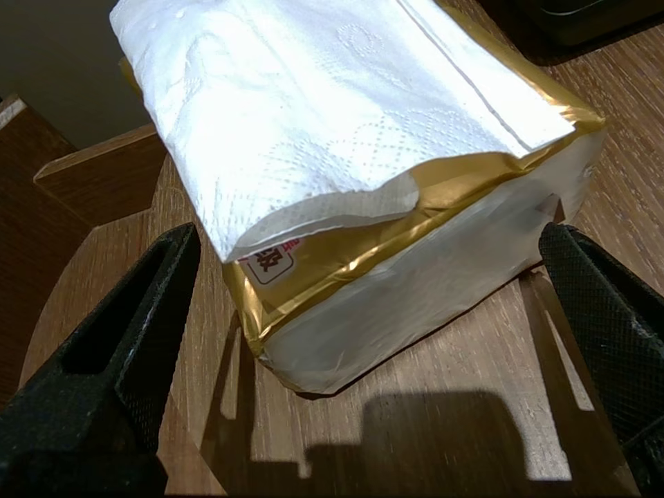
Measured from the camera, point (512, 289) is 15cm away.
Given point (416, 218) and point (639, 123), the farther one from the lens is point (639, 123).
The depth of point (647, 161) is 16cm.
Taking depth into account, point (647, 161) and point (331, 476) are 16cm apart.
